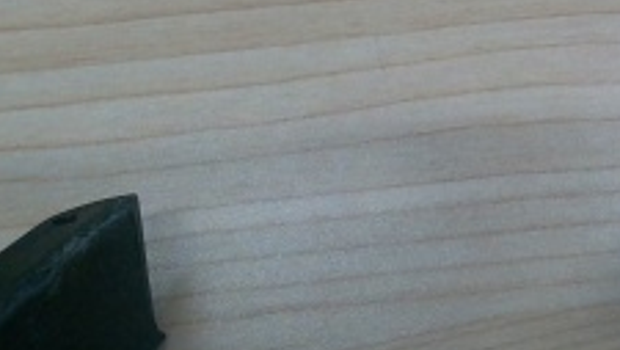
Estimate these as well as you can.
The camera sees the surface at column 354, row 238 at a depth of 10.5 centimeters.
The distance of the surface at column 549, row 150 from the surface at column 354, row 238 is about 4.0 centimeters.
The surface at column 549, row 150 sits 10.8 centimeters from the camera.
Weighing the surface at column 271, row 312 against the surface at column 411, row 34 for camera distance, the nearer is the surface at column 271, row 312.
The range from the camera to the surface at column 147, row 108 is 12.0 centimeters.
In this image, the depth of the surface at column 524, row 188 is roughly 10.5 centimeters.
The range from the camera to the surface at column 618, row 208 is 10.0 centimeters.
